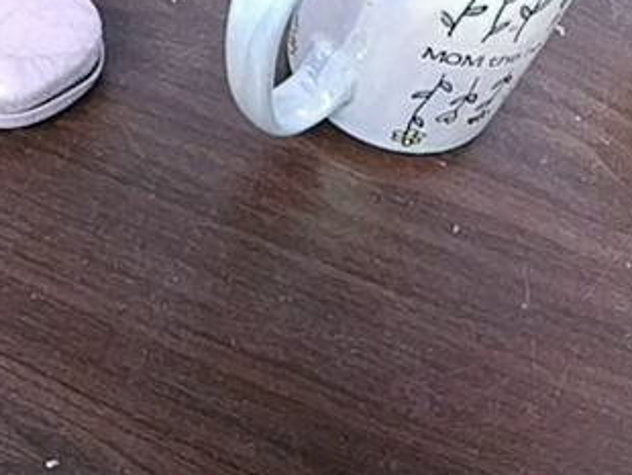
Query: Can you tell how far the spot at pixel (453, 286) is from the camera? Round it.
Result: 24 cm.
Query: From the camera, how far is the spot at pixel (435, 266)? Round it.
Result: 24 cm.
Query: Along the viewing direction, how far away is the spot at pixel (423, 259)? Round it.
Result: 25 cm.
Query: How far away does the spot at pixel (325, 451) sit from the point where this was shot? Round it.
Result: 21 cm.
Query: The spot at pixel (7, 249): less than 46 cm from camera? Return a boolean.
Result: True
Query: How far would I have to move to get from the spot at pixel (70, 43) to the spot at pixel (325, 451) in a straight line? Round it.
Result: 16 cm.
